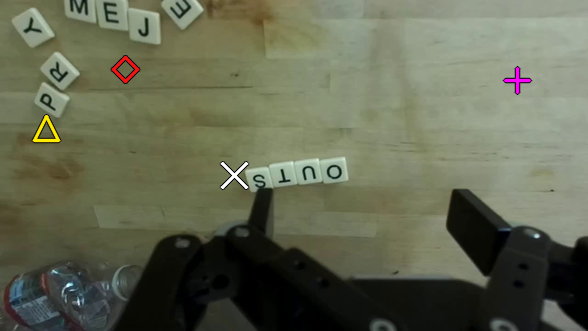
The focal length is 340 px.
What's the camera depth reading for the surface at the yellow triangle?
around 24.9 cm
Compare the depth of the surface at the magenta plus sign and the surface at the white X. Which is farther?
the surface at the white X
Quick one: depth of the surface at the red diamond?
around 22.5 cm
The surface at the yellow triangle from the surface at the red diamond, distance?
around 8.3 cm
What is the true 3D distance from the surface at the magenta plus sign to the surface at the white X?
around 20.1 cm
